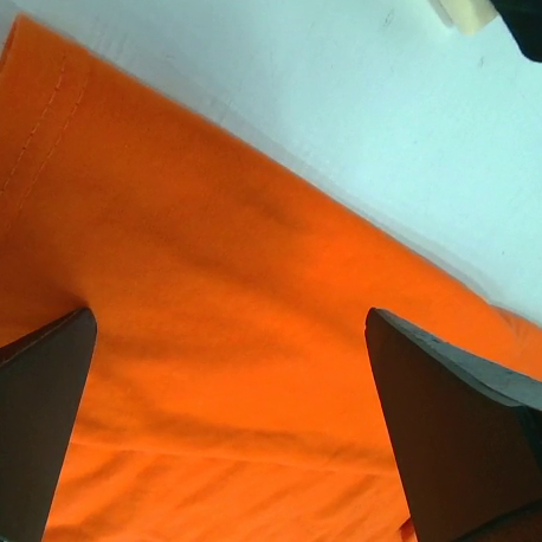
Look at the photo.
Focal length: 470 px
### Am I, at my fingertips, closer than 200 mm to the orange cloth @ (231, 424)?
[a] Yes
[b] No
a

